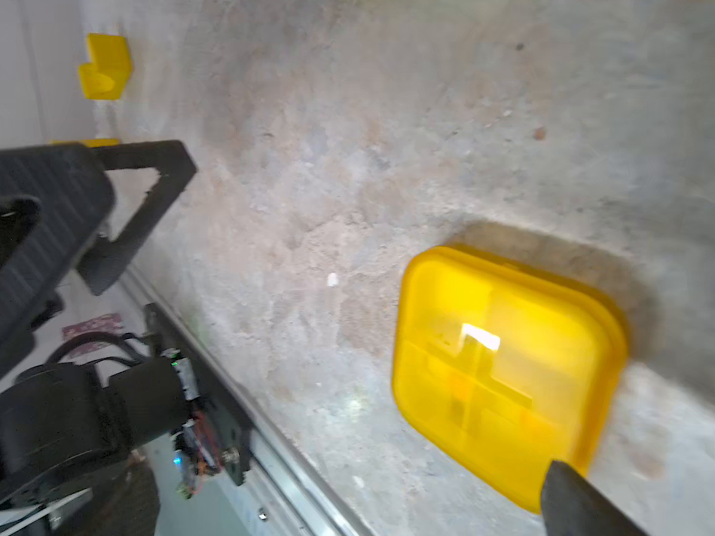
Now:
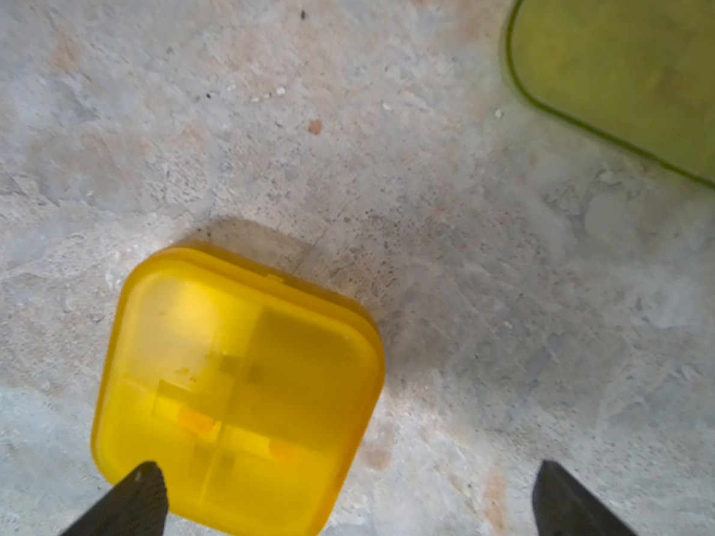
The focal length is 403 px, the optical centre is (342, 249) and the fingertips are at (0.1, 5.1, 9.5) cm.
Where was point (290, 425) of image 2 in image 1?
[526, 391]
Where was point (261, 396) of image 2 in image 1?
[499, 361]
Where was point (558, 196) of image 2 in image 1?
out of view
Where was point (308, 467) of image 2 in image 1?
[544, 434]
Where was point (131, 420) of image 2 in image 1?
[413, 373]
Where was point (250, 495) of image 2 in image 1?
[498, 448]
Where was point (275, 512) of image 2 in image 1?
[519, 470]
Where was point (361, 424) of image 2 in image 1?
[602, 406]
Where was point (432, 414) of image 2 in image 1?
out of view
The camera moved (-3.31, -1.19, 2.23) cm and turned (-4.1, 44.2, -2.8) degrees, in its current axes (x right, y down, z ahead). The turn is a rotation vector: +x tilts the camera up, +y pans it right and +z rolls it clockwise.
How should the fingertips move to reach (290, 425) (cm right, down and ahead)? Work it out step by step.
In image 1: (526, 391)
Lens distortion: small
Corrected for the turn = (526, 391) rotated by (4.1, -44.2, 2.8) degrees = (191, 355)
Parallax in x = 191 - 290 = -99 px
Pixels from centre = 191 - 342 = -151 px
Depth = (focal length * move right - pixels from centre * move ahead) / parallax = (403 * (-3.31) - (-151) * 2.23) / (-99) = (-1333.93 - (-336.73)) / (-99) = -997.2 / (-99) = 10.1 cm
Right of the camera ≈ -1.3 cm
Down from the camera ≈ 4.1 cm
From the fingertips = (right, down, depth) - fingertips = (-1.3, 4.1, 10.1) - (0.1, 5.1, 9.5) = (-1.4, -1.0, 0.6) cm
If I closed now, would that point be between the fingertips? maybe
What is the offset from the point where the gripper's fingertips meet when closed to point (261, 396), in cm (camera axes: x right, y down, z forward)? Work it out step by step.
In image 1: (499, 361)
Lens distortion: small
Corrected for the turn = (499, 361) rotated by (4.1, -44.2, 2.8) degrees = (167, 330)
Parallax in x = 167 - 261 = -94 px
Pixels from centre = 167 - 342 = -175 px
Depth = (focal length * move right - pixels from centre * move ahead) / parallax = (403 * (-3.31) - (-175) * 2.23) / (-94) = (-1333.93 - (-390.25)) / (-94) = -943.68 / (-94) = 10.0 cm
Right of the camera ≈ -2.0 cm
Down from the camera ≈ 3.4 cm
From the fingertips = (right, down, depth) - fingertips = (-2.0, 3.4, 10.0) - (0.1, 5.1, 9.5) = (-2.1, -1.7, 0.5) cm
If I closed now, would that point be between the fingertips? maybe
